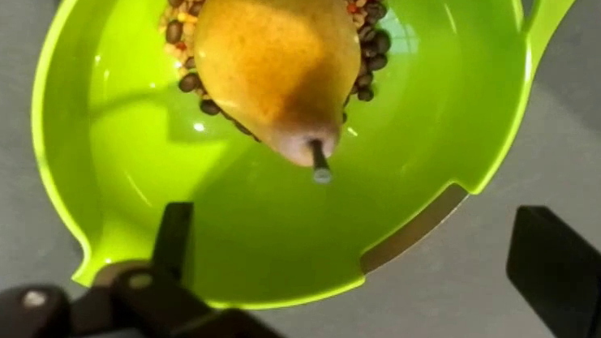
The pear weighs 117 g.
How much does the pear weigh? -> 117 g
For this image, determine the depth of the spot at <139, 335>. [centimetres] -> Approximately 10.6 cm
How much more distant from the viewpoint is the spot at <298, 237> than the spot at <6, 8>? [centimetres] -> Approximately 4.4 cm
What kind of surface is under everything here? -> A plain grey surface
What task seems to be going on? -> Possibly picking up or placing fruit
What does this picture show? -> A yellow pear sits on a pile of coffee beans and other small pieces in a bright green bowl, with black gripper parts at the edges of the view.
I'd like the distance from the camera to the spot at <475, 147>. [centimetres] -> Approximately 26.6 cm
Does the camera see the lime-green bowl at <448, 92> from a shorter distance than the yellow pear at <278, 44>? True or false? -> False
